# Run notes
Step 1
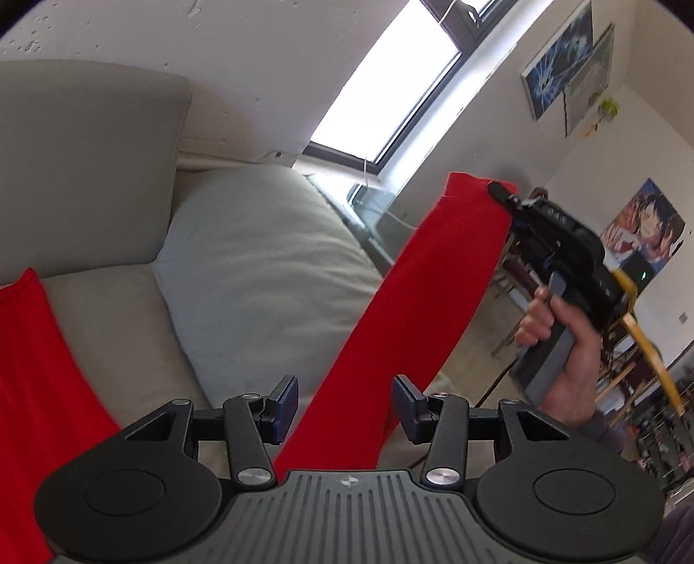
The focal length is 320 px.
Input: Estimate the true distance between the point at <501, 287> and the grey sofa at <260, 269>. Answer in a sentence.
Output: Measured in 3D, the distance from the point at <501, 287> to the grey sofa at <260, 269> is 243.7 cm.
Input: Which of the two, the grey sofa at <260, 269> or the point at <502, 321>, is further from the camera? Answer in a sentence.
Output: Ranking the grey sofa at <260, 269> and the point at <502, 321> by depth, the farther comes out as the point at <502, 321>.
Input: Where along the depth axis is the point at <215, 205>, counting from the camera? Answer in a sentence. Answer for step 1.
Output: In camera coordinates, the point at <215, 205> has a depth of 43.6 cm.
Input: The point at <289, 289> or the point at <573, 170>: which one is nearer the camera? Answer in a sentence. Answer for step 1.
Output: Between the point at <289, 289> and the point at <573, 170>, the one closer to the camera is the point at <289, 289>.
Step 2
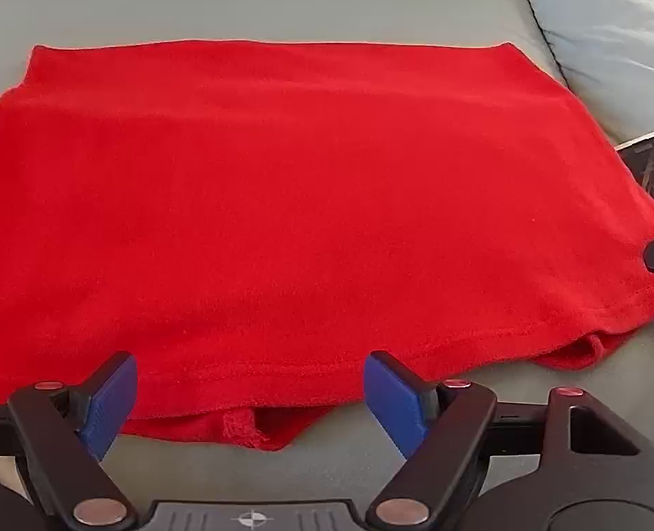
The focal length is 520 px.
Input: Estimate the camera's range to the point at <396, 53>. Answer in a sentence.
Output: The camera is separated from the point at <396, 53> by 36.5 cm.
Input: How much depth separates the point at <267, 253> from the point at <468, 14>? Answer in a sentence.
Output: The front-to-back separation from the point at <267, 253> back to the point at <468, 14> is 21.9 cm.
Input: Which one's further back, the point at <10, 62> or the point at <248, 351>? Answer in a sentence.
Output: Out of the point at <10, 62> and the point at <248, 351>, the one further from the camera is the point at <10, 62>.
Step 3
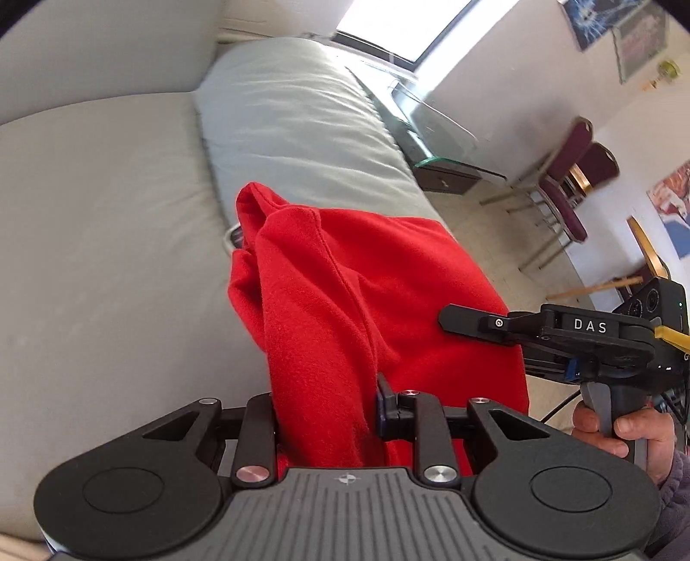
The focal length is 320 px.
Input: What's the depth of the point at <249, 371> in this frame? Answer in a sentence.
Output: By my estimate, the point at <249, 371> is 28.1 cm from the camera.
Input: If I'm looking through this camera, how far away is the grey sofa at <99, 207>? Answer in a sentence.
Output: Along the camera's viewing axis, the grey sofa at <99, 207> is 27.3 cm out.
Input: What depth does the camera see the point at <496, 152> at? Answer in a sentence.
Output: The camera is separated from the point at <496, 152> by 165.1 cm.
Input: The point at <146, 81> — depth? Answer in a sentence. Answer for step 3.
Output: From where the picture was taken, the point at <146, 81> is about 37.4 cm away.
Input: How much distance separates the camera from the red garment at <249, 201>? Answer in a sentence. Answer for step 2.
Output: The red garment at <249, 201> sits 23.6 cm from the camera.
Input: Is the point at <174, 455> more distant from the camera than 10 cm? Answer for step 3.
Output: No.
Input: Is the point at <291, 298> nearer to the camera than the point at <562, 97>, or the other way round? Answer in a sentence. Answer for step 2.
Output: For the point at <562, 97> versus the point at <291, 298>, closer to the camera is the point at <291, 298>.
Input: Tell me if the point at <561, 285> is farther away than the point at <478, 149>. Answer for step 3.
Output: Yes.
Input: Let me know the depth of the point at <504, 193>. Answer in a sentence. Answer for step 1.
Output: The camera sees the point at <504, 193> at a depth of 25.0 cm.
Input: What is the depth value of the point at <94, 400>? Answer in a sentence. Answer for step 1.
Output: Relative to the camera, the point at <94, 400> sits at a depth of 22.6 cm.
